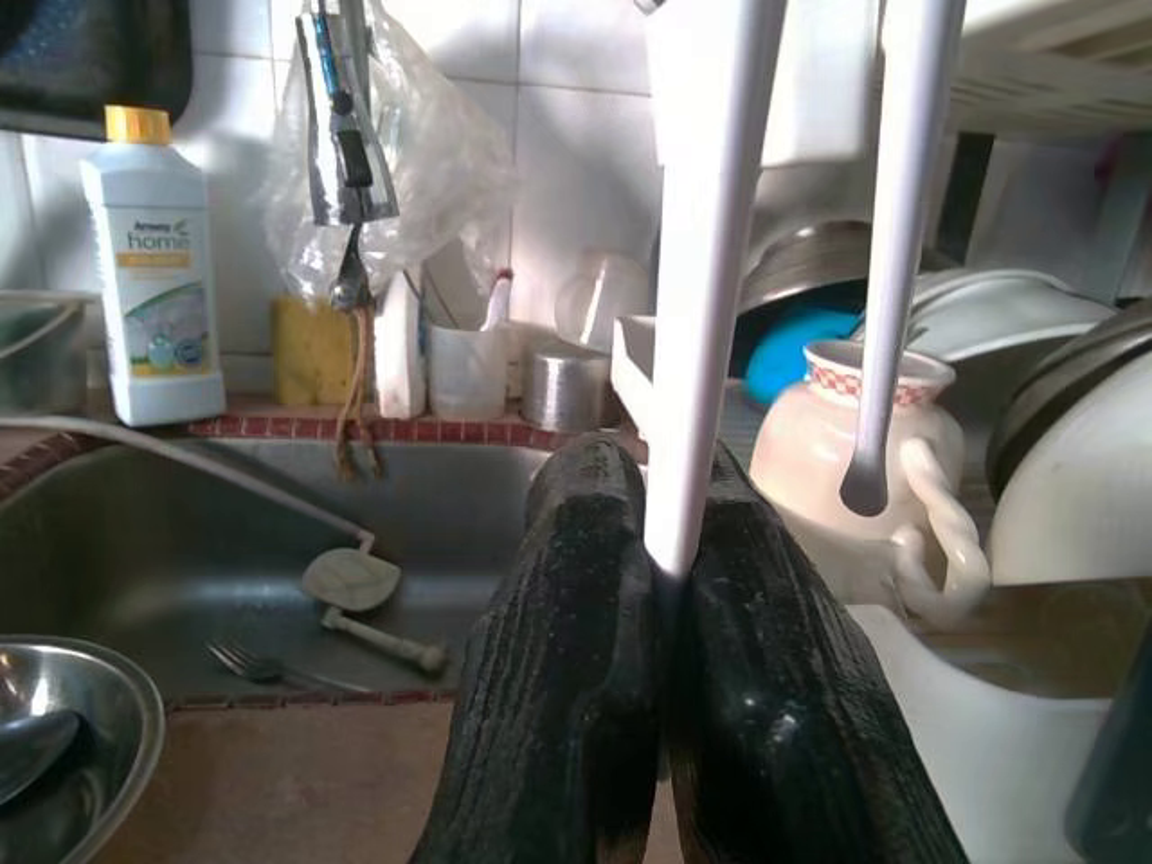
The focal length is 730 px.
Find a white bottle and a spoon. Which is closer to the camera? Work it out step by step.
White bottle: pixel (146, 193), depth ≈ 51.4 cm
Spoon: pixel (33, 742), depth ≈ 24.8 cm
Compare the depths: 24.8 < 51.4
Answer: spoon
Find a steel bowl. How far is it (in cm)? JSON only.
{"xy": [69, 810], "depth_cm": 23.5}
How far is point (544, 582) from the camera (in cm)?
6.3
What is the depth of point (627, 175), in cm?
66.0
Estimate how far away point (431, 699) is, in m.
0.301
